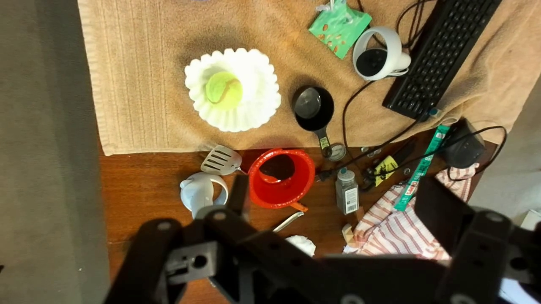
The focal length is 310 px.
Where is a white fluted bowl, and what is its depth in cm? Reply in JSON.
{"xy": [258, 93], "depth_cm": 56.8}
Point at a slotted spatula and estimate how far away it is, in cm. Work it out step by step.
Position in the image: (220, 160)
Opposite edges: (223, 146), (223, 175)
Size in the image = 175 - 146 = 29 px
Real size: about 6.1 cm
Depth = focal length * real size / size in the image = 310 * 6.1 / 29 = 65.2 cm
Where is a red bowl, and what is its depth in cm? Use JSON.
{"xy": [281, 191], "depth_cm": 67.8}
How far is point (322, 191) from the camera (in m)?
0.75
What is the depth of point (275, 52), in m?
0.55
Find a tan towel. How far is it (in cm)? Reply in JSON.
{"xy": [139, 84], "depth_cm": 51.5}
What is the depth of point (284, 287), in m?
0.08
